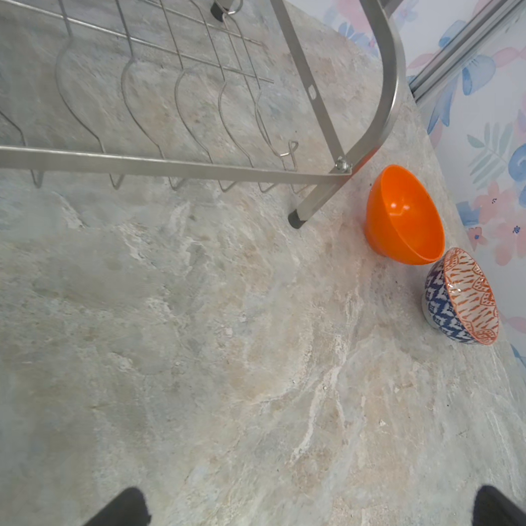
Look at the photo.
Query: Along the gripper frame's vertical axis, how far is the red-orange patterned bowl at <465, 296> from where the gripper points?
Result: Down by 10.7 centimetres.
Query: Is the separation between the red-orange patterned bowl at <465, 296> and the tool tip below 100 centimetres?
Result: Yes.
